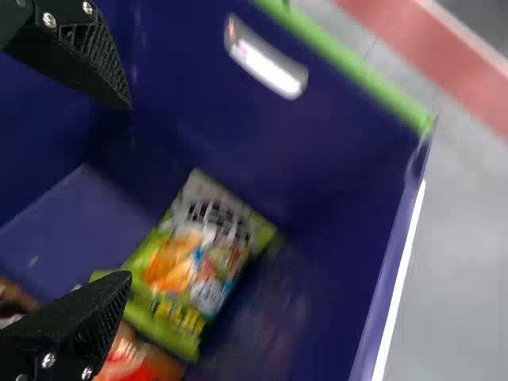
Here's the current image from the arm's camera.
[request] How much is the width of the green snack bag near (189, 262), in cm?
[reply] 13.9 centimeters
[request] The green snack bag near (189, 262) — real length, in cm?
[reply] 21.3 centimeters
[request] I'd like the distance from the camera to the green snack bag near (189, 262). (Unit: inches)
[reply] 16.4 inches
